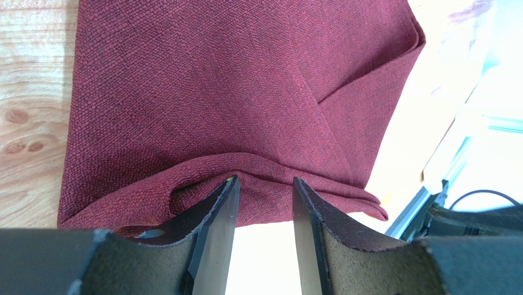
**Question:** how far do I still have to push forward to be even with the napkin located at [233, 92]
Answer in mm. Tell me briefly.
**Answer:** The napkin located at [233, 92]: 35 mm.

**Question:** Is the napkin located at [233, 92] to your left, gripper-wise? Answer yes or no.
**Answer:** yes

